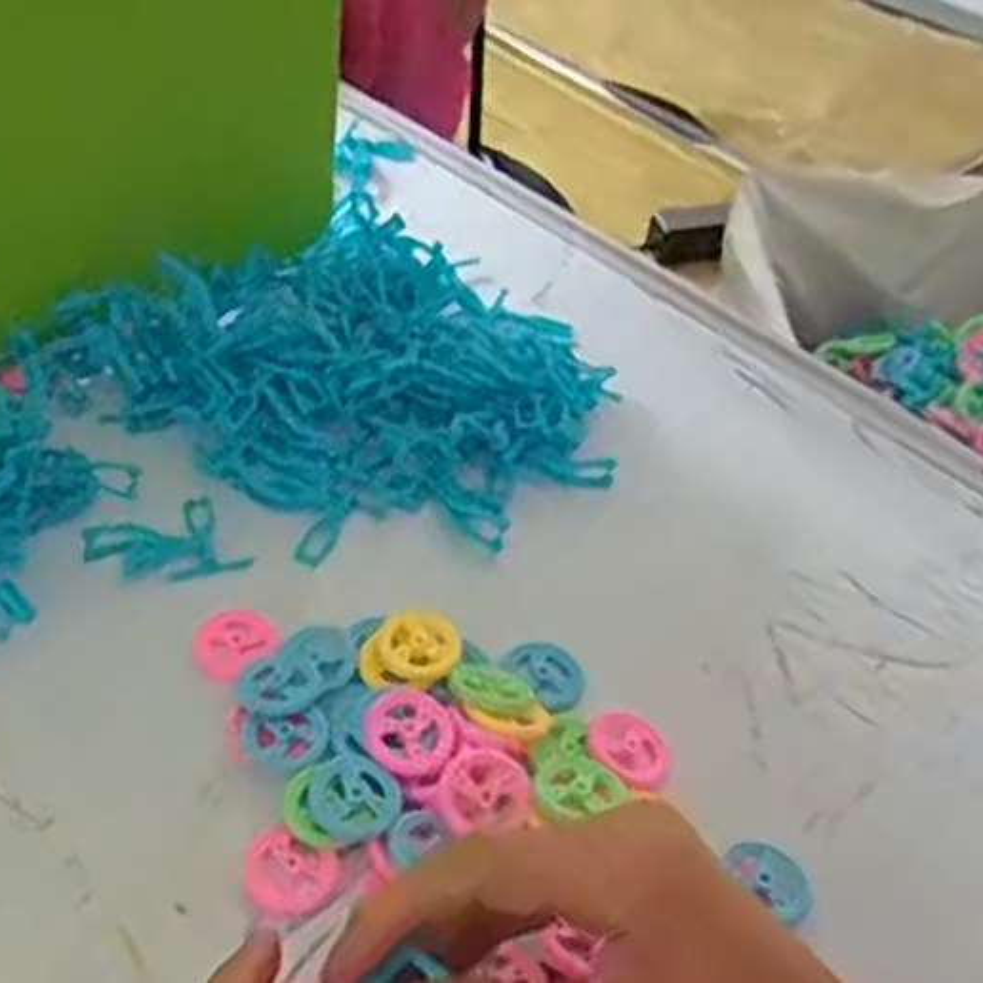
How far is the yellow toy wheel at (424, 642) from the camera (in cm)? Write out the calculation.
Edges: (375, 646), (463, 646)
Physical size ≈ 3.1 cm
Size in pixels = 463 − 375 = 88 px
Focal length ≈ 1190 px
Depth = focal length × physical size ÷ size in pixels = 1190 × 3.1 ÷ 88 = 41.9 cm
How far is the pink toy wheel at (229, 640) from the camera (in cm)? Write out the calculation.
Edges: (197, 667), (265, 615)
Physical size ≈ 3.1 cm
Size in pixels = √((265 − 197)² + (667 − 615)²) = 86 px
Depth = focal length × physical size ÷ size in pixels = 1190 × 3.1 ÷ 86 = 42.9 cm
